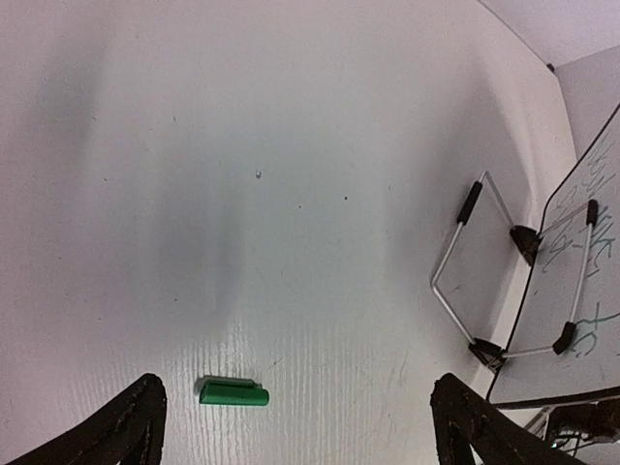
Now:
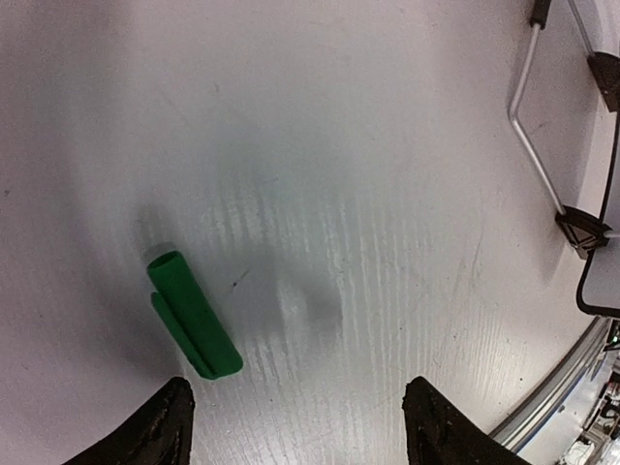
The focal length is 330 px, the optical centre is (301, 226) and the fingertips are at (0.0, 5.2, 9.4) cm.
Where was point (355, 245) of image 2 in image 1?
[332, 352]
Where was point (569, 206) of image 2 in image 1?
[479, 339]
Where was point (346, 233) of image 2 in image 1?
[329, 346]
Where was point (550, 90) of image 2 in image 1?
[471, 261]
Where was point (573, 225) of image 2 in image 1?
[482, 351]
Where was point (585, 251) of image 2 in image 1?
[494, 368]
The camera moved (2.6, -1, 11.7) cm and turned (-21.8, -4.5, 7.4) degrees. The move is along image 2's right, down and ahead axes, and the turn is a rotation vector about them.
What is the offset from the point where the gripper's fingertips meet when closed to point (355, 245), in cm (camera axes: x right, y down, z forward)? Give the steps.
Same point in image 1: (332, 352)
Lens distortion: too large to triangulate
Estimated depth ≈ 11.5 cm
Right of the camera = (x - centre x) · depth / focal length = (355 - 301) · 11.5 / 330 = 1.9 cm
Down from the camera = (y - centre y) · depth / focal length = (245 - 226) · 11.5 / 330 = 0.7 cm
Offset = (right, down, depth) - fingertips = (1.9, 0.7, 11.5) - (0.0, 5.2, 9.4) = (1.9, -4.5, 2.1) cm
Between the fingers? no
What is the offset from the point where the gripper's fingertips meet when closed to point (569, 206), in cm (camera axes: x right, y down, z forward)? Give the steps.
Same point in image 1: (479, 339)
Lens distortion: too large to triangulate
Estimated depth ≈ 17.6 cm
Right of the camera ≈ 18.5 cm
Down from the camera ≈ -1.4 cm
Offset = (right, down, depth) - fingertips = (18.5, -1.4, 17.6) - (0.0, 5.2, 9.4) = (18.5, -6.6, 8.2) cm
Between the fingers? no
